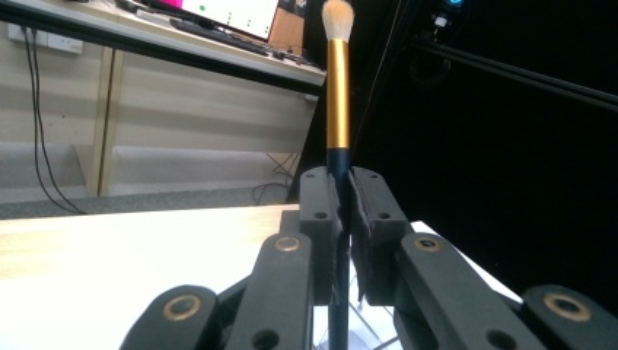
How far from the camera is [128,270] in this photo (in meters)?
0.267

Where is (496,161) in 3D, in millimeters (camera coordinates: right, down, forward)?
(669, -51, 1127)

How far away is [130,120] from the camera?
1275mm

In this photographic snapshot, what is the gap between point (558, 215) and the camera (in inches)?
38.68

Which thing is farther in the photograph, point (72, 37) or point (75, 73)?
point (75, 73)

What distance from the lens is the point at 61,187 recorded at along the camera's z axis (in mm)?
1300

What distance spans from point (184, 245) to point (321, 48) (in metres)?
1.891

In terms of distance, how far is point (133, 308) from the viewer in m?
0.236

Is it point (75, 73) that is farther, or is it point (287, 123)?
point (287, 123)

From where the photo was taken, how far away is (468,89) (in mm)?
1211

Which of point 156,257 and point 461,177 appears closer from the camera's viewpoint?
point 156,257

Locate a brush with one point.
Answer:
[338,110]

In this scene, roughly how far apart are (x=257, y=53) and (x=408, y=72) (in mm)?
727

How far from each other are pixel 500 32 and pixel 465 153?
1.460 ft

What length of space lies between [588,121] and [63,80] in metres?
1.667

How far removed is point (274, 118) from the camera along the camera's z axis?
173.8 cm

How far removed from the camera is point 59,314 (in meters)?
0.213

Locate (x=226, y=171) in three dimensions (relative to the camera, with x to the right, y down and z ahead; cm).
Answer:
(-50.7, -2.4, 193.7)
